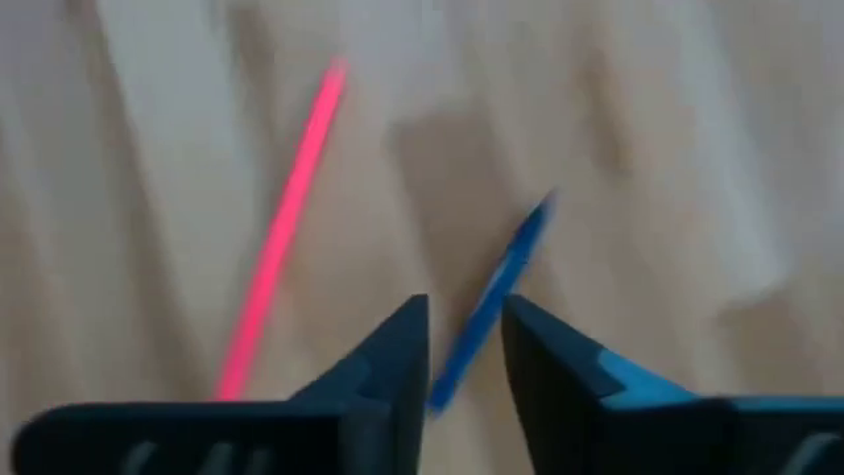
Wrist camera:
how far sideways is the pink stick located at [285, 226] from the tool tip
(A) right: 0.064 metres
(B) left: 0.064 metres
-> B
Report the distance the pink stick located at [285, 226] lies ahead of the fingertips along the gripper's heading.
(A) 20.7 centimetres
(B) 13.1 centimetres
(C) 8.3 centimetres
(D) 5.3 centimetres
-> D
